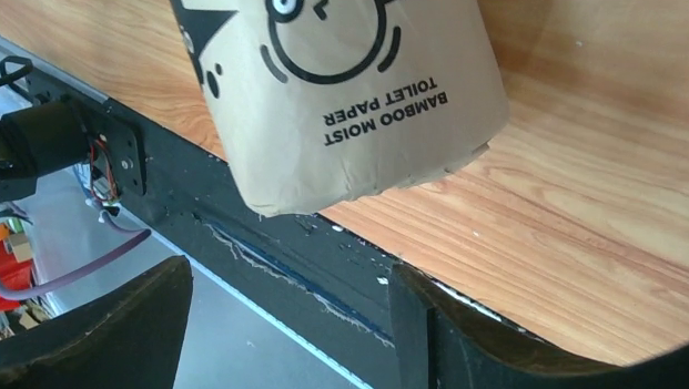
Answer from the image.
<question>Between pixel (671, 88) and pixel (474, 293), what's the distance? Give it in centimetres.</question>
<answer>~13.2 cm</answer>
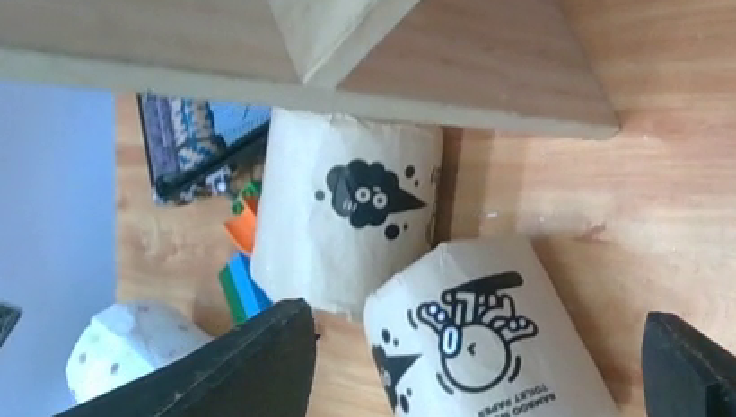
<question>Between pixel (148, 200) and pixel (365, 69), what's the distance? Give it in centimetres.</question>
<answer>~56.7 cm</answer>
